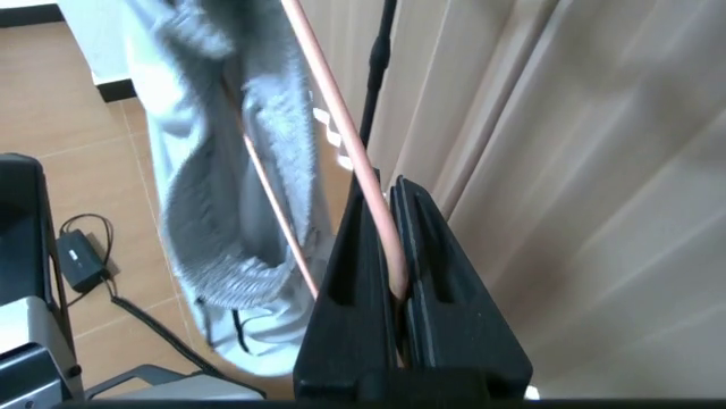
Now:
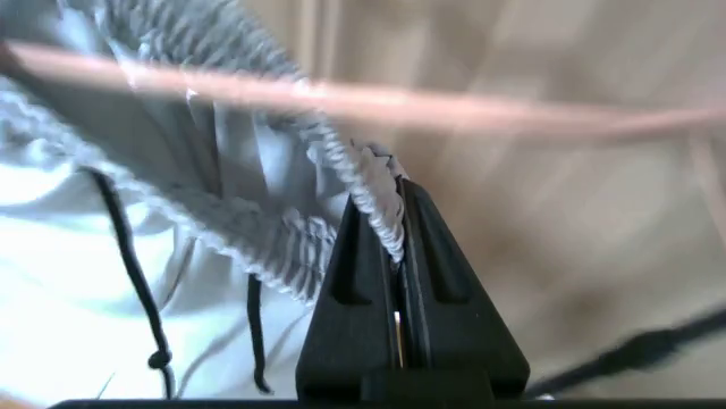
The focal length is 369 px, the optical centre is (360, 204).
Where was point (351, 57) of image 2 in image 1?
[538, 114]
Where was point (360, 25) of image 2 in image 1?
[560, 87]
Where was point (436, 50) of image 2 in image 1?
[636, 127]
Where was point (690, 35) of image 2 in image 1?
out of view
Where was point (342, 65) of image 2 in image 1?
[526, 119]
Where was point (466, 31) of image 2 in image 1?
[681, 116]
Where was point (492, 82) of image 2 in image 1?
[695, 173]
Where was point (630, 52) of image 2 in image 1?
out of view
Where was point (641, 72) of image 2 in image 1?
out of view
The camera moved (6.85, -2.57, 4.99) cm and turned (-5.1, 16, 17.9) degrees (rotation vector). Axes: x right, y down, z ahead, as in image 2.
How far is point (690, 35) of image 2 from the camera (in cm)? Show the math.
In image 1: out of view, so can't triangulate
Estimated depth ~ 37.0 cm
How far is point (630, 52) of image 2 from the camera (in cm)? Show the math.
In image 1: out of view, so can't triangulate
Estimated depth ~ 40.4 cm
